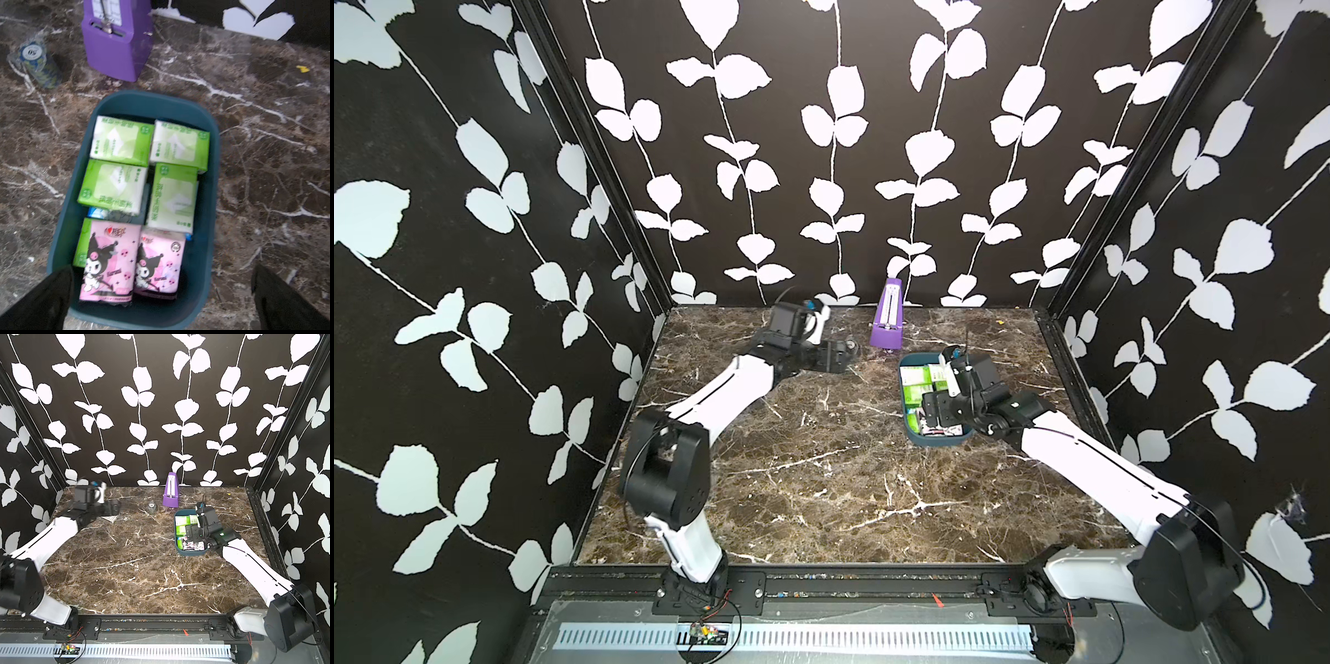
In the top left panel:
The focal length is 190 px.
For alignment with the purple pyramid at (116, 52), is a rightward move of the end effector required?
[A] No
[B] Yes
A
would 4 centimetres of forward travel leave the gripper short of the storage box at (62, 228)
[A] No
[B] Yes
B
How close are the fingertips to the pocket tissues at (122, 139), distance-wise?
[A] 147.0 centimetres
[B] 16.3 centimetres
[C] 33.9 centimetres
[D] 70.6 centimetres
B
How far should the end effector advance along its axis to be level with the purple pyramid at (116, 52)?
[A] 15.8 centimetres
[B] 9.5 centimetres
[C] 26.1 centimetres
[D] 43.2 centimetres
C
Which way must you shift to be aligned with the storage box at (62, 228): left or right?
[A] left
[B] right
A
